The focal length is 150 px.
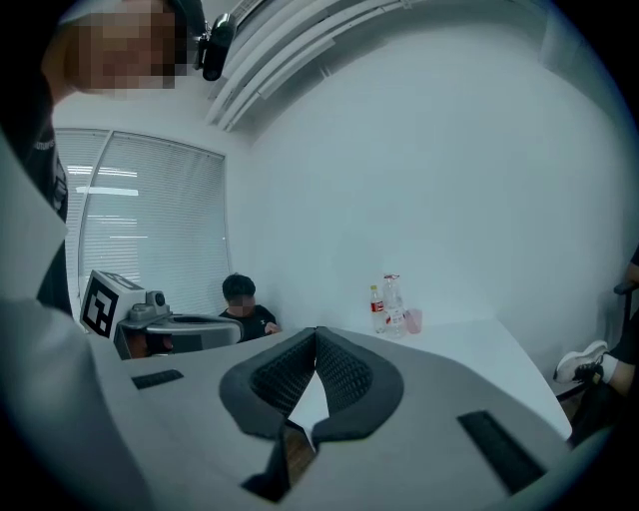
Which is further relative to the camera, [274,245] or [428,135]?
[274,245]

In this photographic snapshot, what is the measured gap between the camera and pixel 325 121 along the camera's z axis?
880 millimetres

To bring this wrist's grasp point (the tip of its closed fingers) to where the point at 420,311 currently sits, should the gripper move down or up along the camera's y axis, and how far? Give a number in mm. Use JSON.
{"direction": "down", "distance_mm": 219}

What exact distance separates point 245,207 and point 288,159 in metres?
0.620

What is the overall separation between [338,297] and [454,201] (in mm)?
776

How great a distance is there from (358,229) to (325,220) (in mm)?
219

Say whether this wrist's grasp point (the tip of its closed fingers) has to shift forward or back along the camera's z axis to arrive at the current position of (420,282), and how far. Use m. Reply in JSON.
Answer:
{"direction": "forward", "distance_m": 0.508}

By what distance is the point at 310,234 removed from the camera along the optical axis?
0.973 metres

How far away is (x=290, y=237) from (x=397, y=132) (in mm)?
940

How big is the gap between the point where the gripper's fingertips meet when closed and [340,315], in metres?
0.829

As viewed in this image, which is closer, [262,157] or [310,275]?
[310,275]

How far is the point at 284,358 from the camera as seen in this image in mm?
66

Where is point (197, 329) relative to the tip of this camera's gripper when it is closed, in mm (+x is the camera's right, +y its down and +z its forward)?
(-117, 26, 13)

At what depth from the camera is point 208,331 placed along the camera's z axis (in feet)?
0.413

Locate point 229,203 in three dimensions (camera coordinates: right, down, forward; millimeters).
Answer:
(-823, -461, 1234)

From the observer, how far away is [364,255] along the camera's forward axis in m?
0.770

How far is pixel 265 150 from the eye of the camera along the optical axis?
127.7 centimetres

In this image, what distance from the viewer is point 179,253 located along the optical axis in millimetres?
876

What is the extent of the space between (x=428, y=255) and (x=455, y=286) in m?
0.189

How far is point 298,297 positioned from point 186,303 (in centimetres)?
83.5

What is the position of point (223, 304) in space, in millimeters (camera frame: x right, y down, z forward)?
(-766, 418, 1059)

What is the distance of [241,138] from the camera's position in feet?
4.562

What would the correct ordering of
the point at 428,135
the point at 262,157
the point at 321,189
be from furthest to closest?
the point at 262,157, the point at 321,189, the point at 428,135

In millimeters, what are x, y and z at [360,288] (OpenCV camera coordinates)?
(231, 195, 787)

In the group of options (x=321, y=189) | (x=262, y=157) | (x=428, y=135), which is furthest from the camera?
(x=262, y=157)

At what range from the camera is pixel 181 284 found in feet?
2.800

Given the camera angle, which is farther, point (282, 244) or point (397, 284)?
point (282, 244)
